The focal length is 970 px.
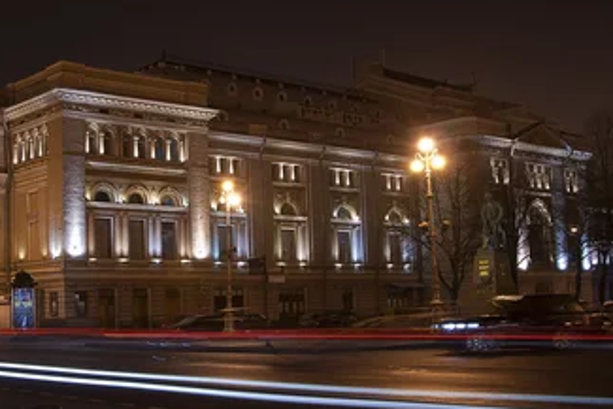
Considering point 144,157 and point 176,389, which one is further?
point 144,157

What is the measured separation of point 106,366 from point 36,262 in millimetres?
41329

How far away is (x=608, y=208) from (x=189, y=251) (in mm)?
30545

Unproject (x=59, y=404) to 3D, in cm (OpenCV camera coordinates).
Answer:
(-508, 412, 1947)

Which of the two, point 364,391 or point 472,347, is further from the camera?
point 472,347

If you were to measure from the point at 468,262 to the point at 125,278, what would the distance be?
27045mm

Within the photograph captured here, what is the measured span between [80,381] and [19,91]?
55097 mm

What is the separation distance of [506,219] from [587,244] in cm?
755

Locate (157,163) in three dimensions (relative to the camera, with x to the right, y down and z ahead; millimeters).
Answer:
(-11504, -3213, 74195)

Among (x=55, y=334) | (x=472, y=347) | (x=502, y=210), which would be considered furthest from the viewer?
(x=502, y=210)

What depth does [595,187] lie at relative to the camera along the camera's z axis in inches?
2825

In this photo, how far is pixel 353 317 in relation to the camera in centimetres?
6764

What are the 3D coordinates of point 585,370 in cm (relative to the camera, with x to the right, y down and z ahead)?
(713, 428, 2568)

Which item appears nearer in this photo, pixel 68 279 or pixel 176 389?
pixel 176 389

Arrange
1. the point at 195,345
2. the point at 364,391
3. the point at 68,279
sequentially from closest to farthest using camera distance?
the point at 364,391 → the point at 195,345 → the point at 68,279

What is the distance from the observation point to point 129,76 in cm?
7366

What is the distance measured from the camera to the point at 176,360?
34373 millimetres

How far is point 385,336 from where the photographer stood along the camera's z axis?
139 feet

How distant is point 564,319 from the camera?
45141mm

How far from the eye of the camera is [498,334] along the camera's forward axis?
39602mm

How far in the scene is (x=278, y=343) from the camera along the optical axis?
140ft

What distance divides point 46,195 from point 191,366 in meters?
42.8

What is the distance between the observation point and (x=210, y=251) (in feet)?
252
